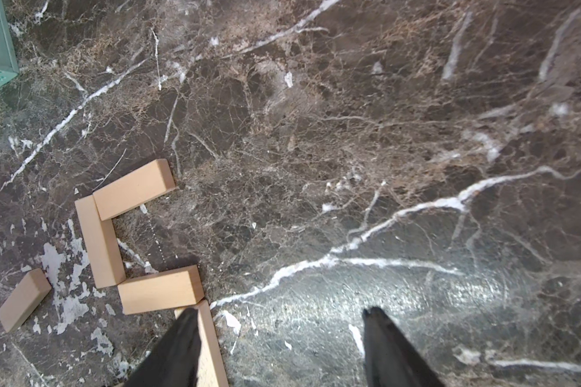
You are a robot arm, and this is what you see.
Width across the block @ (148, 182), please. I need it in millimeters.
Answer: 30 millimeters
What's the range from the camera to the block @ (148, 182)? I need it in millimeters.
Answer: 273 millimeters
